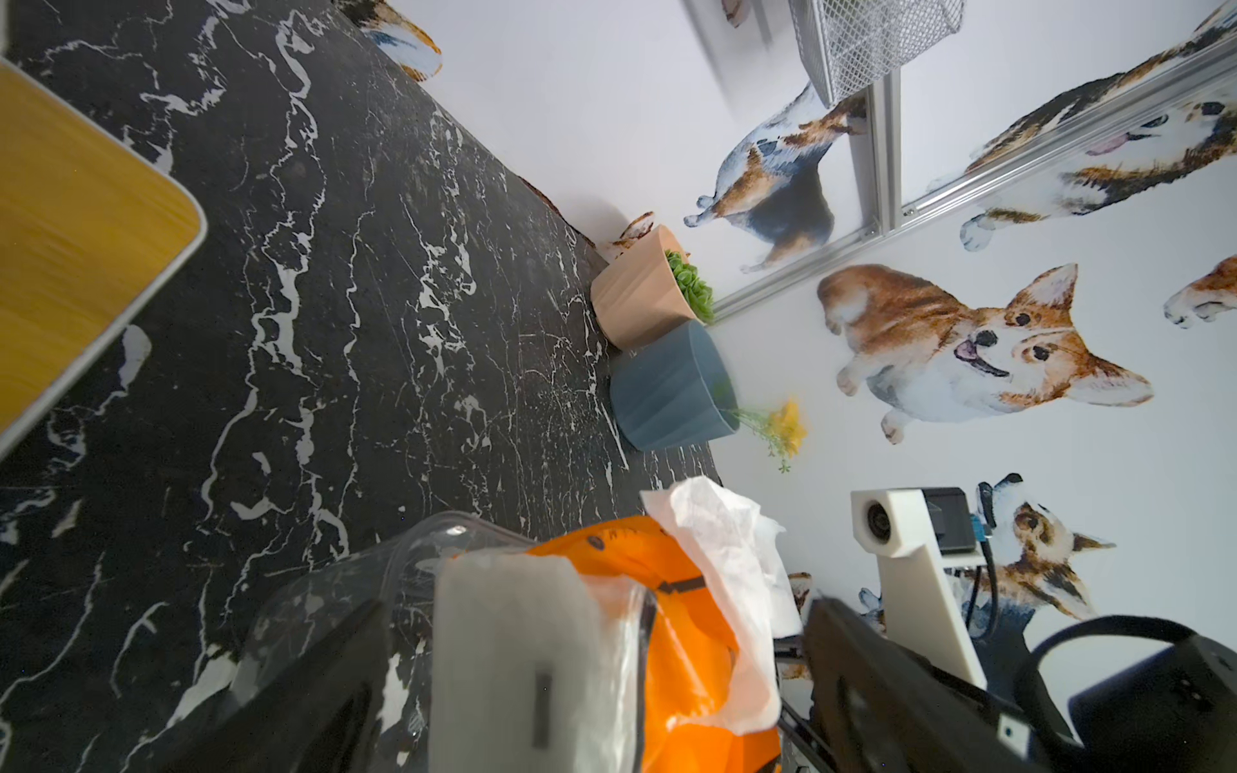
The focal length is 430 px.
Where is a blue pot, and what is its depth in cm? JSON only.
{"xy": [672, 393], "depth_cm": 47.2}
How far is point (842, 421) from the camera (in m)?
0.75
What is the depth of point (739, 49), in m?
0.49
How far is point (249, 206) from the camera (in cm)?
24.3
